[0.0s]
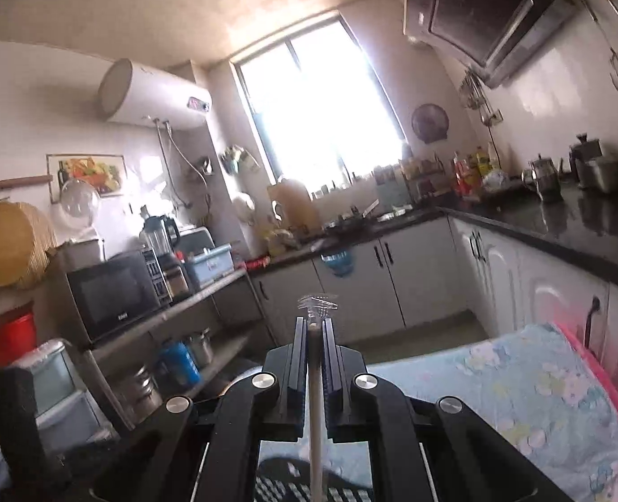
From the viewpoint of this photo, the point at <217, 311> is 6 ft away.
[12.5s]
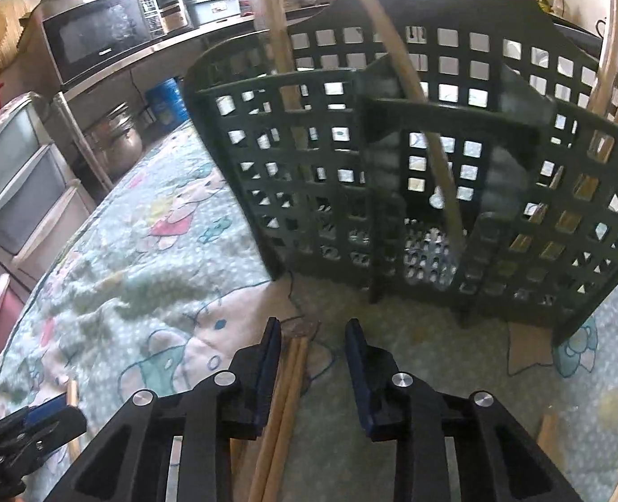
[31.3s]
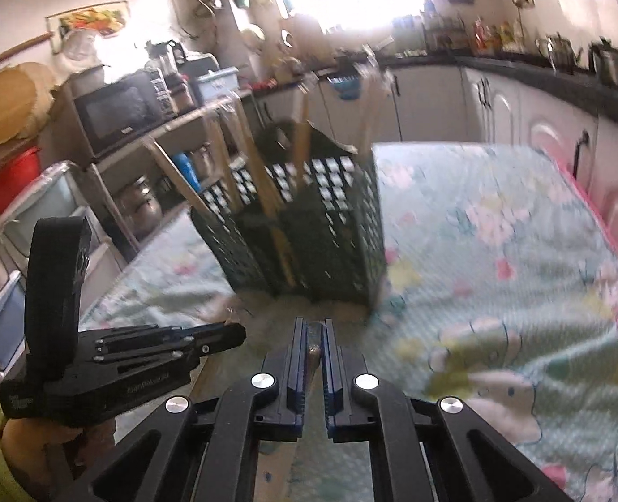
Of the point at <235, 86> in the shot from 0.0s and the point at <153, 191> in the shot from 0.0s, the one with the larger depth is the point at <235, 86> in the shot from 0.0s.
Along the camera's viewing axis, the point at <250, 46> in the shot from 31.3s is 5 ft out.
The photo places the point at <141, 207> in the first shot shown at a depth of 5 ft.
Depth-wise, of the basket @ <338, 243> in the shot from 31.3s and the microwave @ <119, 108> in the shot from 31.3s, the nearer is the basket.
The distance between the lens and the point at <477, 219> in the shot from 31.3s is 1 ft.
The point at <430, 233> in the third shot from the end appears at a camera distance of 5 ft.
